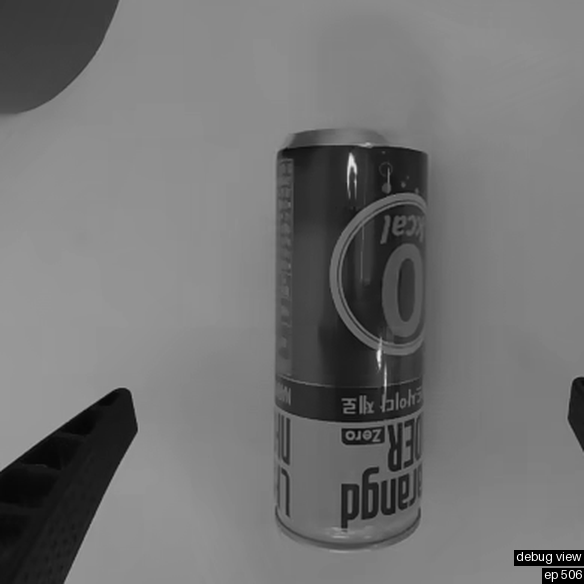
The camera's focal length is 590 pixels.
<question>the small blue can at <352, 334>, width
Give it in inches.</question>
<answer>roughly 1.9 inches</answer>
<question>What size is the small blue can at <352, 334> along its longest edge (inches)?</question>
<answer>roughly 5.1 inches</answer>
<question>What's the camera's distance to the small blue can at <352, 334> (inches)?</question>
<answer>roughly 7.2 inches</answer>
